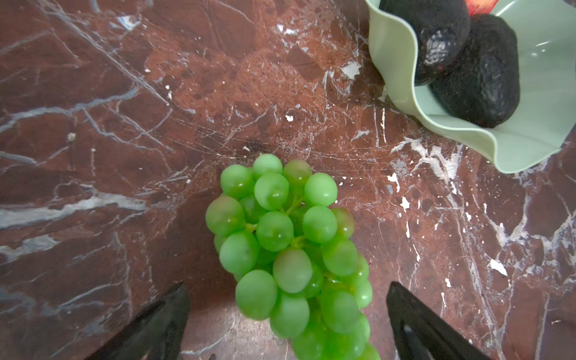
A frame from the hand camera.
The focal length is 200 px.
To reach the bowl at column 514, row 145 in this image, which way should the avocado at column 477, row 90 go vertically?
down

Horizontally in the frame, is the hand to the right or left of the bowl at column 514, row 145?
left

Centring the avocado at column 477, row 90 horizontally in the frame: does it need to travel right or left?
left

